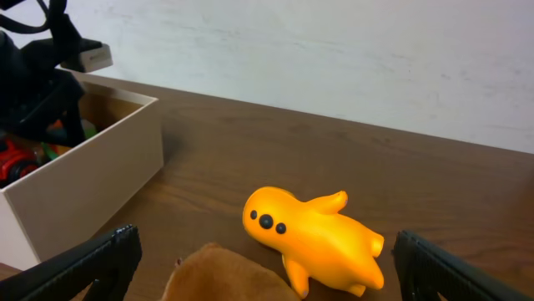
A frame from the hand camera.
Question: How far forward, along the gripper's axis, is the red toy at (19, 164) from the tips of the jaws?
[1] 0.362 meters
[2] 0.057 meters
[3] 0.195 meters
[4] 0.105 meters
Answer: [3]

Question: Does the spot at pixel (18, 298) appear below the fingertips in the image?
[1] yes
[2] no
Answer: [1]

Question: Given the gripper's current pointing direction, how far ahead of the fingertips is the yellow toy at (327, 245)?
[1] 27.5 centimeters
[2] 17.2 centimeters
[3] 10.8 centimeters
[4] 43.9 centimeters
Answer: [3]

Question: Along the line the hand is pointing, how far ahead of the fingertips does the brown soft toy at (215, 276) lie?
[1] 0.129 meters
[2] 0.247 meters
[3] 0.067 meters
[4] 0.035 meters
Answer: [3]

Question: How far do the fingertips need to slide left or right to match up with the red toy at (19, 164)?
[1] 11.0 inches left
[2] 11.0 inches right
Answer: [1]

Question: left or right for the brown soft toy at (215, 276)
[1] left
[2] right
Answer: [1]

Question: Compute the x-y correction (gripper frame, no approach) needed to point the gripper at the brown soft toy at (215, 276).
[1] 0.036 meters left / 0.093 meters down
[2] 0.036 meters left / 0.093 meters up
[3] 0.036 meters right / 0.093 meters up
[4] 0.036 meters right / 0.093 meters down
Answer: [1]

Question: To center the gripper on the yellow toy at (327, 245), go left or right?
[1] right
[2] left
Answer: [1]

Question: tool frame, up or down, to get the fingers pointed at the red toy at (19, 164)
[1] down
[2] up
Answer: [1]

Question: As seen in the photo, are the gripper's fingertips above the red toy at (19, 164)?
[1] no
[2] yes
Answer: [1]

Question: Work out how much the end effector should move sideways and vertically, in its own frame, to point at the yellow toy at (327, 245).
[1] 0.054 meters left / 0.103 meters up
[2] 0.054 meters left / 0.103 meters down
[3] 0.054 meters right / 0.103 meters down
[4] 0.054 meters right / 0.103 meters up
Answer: [3]

